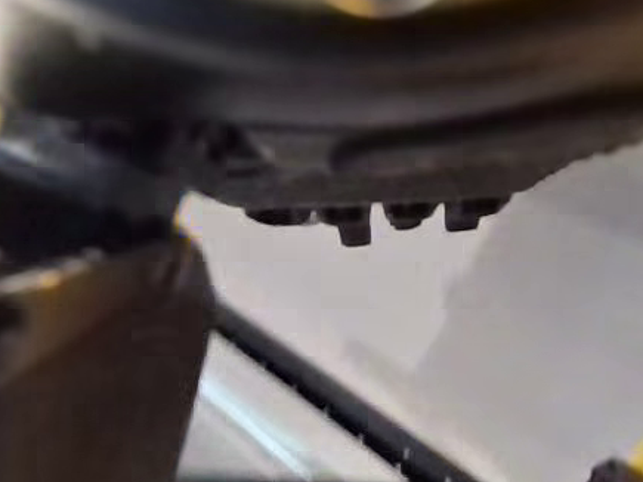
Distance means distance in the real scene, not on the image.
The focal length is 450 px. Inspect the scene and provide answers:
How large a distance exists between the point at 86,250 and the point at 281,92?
30mm

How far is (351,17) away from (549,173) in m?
0.048

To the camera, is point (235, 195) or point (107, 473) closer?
point (107, 473)

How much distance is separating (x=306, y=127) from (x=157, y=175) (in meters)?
0.021

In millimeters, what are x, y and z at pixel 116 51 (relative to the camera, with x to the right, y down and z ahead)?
(-22, -20, 52)

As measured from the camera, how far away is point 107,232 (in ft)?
0.187

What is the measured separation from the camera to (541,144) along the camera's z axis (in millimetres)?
68

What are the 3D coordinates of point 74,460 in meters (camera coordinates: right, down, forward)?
(-0.029, 0.026, 0.050)

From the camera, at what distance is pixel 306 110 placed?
6.0cm

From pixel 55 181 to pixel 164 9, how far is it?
0.025m

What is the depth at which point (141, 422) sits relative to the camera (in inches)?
2.34

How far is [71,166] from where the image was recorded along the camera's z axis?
0.059 meters

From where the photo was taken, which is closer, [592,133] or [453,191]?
[592,133]

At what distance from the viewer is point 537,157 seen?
2.82 inches

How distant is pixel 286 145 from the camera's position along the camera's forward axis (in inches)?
2.59

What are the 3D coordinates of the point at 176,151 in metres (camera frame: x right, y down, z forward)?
(-0.020, -0.012, 0.063)

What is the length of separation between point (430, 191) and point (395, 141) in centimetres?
2.1

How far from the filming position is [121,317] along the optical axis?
54 millimetres

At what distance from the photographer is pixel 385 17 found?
50mm
